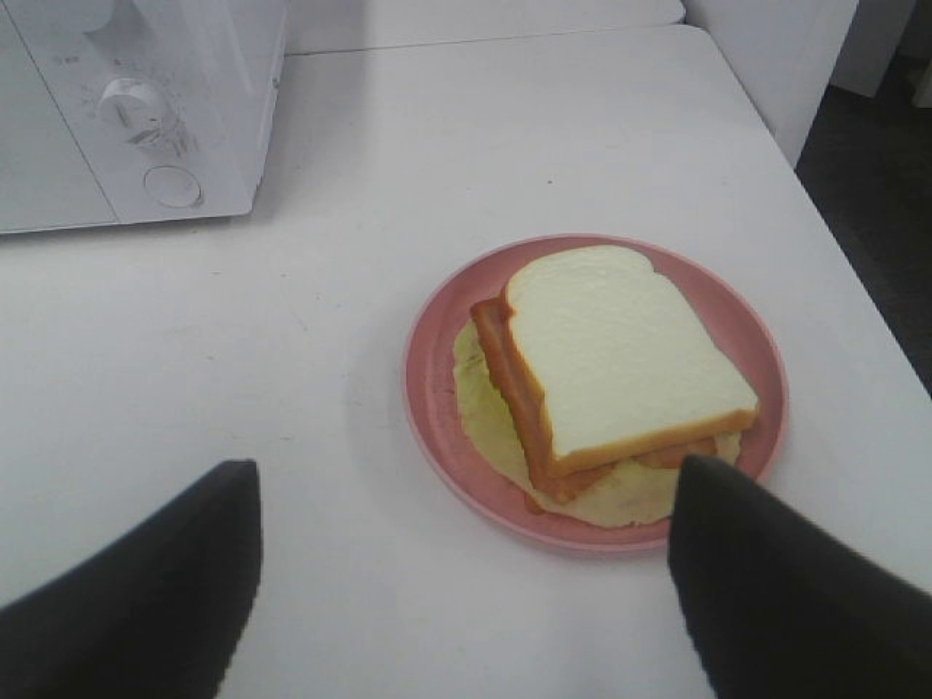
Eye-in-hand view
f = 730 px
Does the TCP fall short of the plate seen at (x=439, y=395) after 0.4 m along its heading?
[a] Yes
[b] No
b
Compute the lateral displacement of the plate seen at (x=439, y=395) from the center of the fingertips.
0.010 m left.
